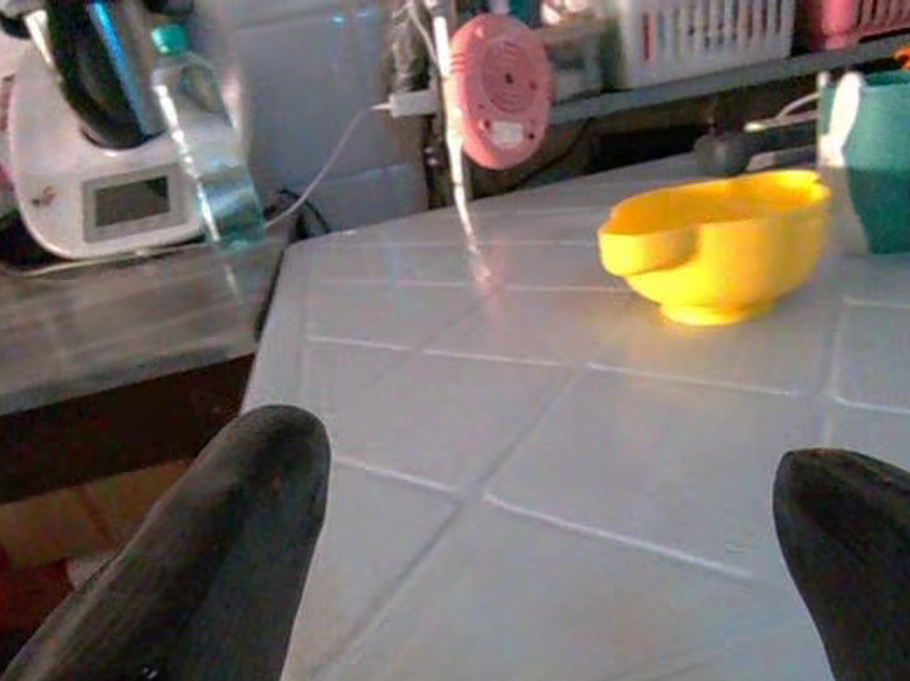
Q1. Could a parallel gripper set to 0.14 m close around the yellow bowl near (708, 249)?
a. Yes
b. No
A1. a

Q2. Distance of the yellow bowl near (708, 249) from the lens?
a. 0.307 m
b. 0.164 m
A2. a

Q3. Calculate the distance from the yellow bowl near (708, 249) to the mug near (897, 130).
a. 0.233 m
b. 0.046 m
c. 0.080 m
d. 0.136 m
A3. d

